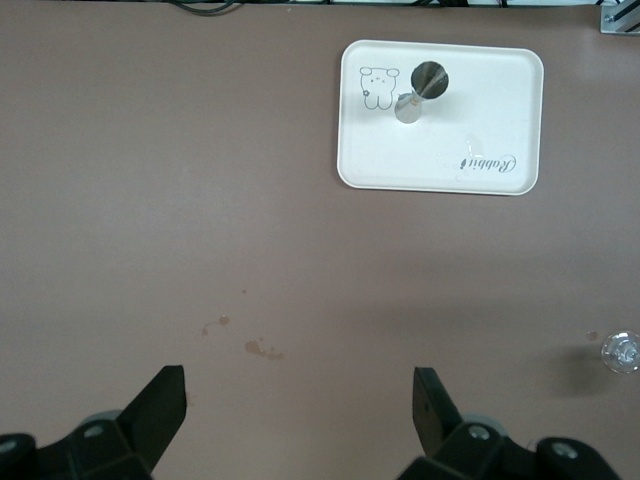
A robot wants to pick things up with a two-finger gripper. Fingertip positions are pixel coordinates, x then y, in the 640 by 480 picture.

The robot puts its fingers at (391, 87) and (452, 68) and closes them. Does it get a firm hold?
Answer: Yes

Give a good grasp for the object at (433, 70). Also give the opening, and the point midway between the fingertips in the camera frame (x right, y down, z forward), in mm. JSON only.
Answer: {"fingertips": [[401, 71], [453, 93]], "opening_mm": 73, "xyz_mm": [133, -206, 493]}

